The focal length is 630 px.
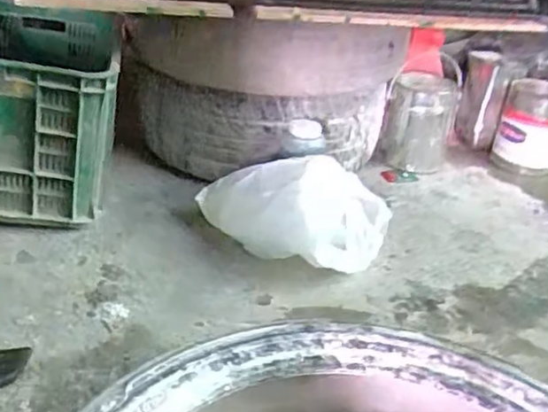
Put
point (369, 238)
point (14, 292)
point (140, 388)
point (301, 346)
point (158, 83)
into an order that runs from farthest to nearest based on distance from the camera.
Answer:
point (158, 83), point (369, 238), point (14, 292), point (301, 346), point (140, 388)

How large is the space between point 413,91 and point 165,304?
765 millimetres

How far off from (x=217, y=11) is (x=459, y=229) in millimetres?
650

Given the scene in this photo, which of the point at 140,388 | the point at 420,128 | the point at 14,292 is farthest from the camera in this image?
the point at 420,128

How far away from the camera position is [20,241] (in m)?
1.088

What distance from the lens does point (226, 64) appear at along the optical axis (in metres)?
1.193

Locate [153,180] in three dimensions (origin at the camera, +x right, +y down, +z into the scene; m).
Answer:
(-0.258, -0.055, 1.337)

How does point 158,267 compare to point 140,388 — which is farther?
point 158,267

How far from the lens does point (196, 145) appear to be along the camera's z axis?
1.330 m

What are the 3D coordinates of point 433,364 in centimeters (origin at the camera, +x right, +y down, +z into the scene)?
(15.6, 15.6, 62.3)

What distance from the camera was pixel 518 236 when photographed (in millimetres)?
1270

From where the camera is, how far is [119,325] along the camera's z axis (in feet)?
3.072

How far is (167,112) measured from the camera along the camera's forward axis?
1.310 m

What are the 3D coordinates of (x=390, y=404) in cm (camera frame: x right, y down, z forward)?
(13.4, 22.7, 72.7)

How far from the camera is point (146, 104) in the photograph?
1311 mm

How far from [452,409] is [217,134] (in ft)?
2.534

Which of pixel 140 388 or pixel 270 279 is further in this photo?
pixel 270 279

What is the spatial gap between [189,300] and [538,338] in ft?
1.815

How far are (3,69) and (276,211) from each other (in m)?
0.493

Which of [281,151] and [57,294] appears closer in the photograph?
[57,294]

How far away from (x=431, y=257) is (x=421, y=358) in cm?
57.8

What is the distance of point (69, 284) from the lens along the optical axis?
3.341 ft

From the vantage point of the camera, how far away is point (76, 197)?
110.6 centimetres
